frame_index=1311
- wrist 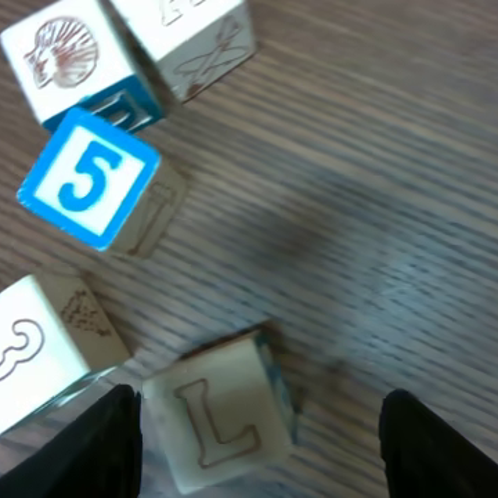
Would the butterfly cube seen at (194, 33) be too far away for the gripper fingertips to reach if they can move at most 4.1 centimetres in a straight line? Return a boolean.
True
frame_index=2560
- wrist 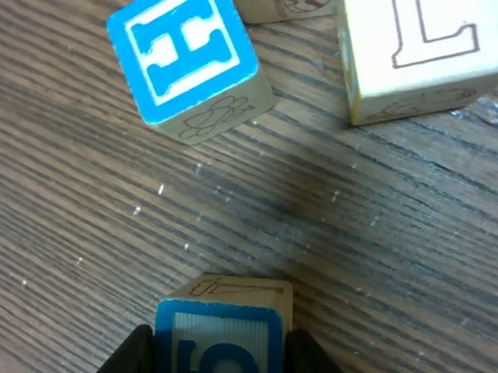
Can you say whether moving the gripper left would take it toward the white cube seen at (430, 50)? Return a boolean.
False
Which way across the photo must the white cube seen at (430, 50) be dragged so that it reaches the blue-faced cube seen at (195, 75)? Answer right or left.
Left.
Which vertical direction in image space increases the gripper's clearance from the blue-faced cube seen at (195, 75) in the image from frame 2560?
Down.
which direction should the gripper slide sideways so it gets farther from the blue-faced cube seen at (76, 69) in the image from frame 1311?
Right.
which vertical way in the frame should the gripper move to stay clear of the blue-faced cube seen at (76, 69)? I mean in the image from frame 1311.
Down.
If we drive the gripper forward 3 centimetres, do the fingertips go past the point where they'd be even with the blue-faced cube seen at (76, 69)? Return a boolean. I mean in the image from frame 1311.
False
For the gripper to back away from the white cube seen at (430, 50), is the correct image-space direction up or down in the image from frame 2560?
Down.
